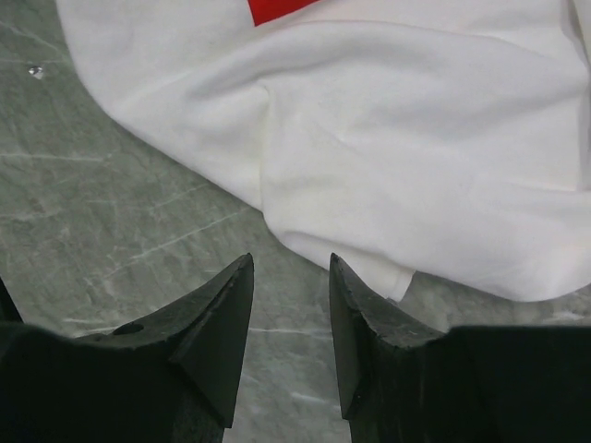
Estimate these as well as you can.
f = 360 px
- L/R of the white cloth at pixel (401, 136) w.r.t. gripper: right
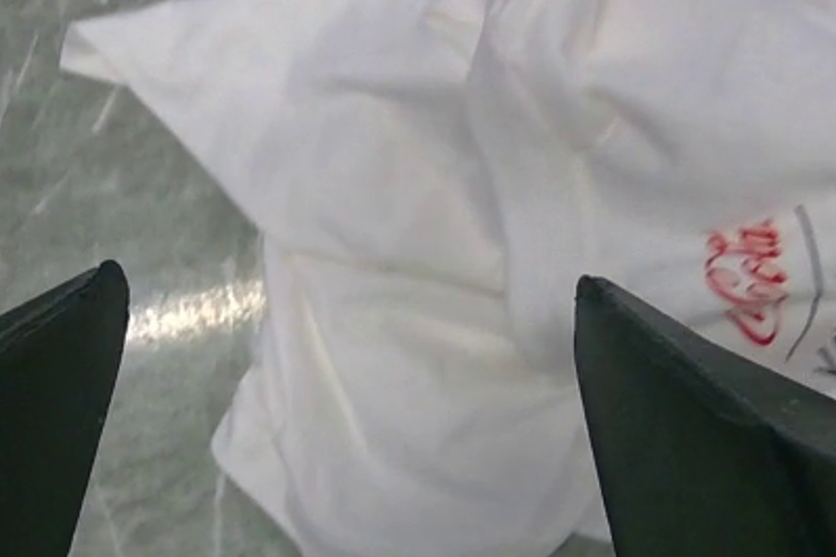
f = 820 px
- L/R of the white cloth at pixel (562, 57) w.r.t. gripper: right
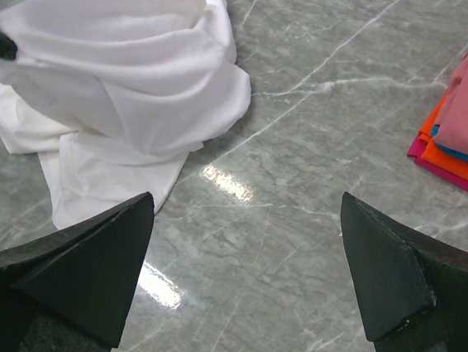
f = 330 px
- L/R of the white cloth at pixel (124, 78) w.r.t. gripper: left
